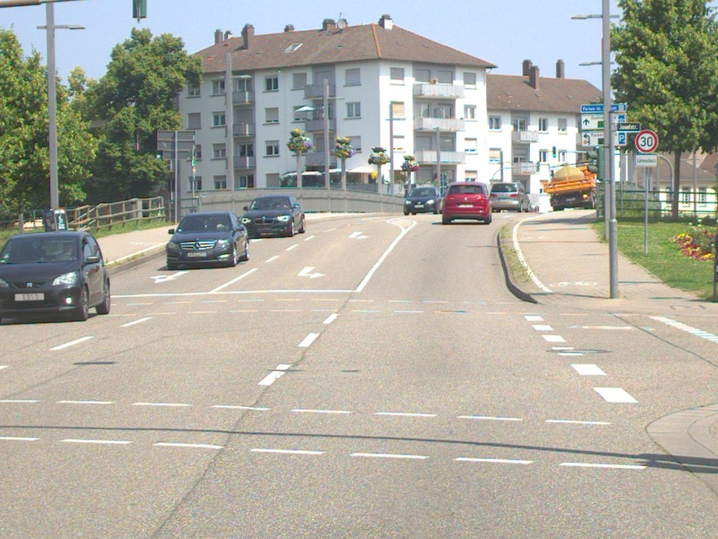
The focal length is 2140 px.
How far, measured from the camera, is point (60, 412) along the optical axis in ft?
56.4

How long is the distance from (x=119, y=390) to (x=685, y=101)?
55.7 metres

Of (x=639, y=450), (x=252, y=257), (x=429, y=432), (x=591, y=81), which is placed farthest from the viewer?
(x=591, y=81)

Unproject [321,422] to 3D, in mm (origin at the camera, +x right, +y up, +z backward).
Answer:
(-287, -1162, -16382)

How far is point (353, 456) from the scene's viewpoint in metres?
14.0

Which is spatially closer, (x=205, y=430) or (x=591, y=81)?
(x=205, y=430)

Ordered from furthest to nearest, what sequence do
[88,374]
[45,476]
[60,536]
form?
[88,374]
[45,476]
[60,536]

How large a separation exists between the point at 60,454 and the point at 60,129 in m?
57.0

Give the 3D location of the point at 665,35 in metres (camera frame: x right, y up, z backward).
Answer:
(10.65, 8.06, -73.72)

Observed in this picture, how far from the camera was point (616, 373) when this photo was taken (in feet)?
71.6

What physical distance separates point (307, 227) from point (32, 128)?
11.3m

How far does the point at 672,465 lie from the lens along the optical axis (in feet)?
45.0

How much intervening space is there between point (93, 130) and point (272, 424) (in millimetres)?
57100

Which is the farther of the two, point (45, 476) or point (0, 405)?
point (0, 405)

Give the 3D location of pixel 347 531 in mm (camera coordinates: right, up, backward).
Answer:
(-57, -1289, -10606)

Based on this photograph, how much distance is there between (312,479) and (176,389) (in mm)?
6932

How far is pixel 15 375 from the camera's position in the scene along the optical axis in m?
21.3

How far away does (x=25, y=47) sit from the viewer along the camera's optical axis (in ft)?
234

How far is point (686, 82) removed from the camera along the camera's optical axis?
7341cm

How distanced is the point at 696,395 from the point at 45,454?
299 inches

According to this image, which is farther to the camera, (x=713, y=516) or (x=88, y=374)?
(x=88, y=374)

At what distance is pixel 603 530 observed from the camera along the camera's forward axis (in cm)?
1070

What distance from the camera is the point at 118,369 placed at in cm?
2223
